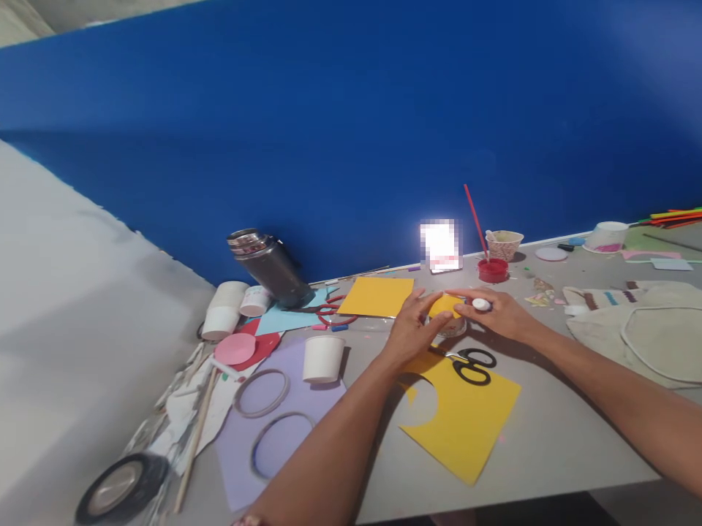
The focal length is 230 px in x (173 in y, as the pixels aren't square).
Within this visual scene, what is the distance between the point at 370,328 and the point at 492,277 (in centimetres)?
29.3

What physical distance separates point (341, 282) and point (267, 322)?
0.201 metres

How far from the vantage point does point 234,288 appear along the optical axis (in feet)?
2.057

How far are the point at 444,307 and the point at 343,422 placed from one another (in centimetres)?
22.9

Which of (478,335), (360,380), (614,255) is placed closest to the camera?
(360,380)

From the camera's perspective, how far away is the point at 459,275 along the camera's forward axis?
0.514m

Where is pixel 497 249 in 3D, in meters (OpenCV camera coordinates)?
(0.338, -0.042, 0.483)

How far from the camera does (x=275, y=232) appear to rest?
1.144 meters

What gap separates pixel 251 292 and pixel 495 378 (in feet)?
1.757

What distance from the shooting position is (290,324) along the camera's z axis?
529mm

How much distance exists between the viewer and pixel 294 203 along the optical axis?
111.0 centimetres

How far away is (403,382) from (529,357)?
194 mm

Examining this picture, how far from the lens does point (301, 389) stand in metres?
0.386

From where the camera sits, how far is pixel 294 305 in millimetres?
573

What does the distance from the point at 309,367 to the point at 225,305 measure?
314 millimetres

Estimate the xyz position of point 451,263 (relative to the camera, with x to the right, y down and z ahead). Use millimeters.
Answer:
(247, 2, 536)

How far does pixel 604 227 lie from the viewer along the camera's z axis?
1.334ft

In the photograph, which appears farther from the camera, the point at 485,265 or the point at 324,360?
the point at 485,265

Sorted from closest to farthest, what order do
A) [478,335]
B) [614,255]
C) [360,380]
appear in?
[360,380]
[478,335]
[614,255]

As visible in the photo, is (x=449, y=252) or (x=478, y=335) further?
(x=449, y=252)

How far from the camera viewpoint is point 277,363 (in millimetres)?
438

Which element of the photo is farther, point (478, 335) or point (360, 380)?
point (478, 335)

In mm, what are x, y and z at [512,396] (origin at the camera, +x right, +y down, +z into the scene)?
(211, 234, 274)
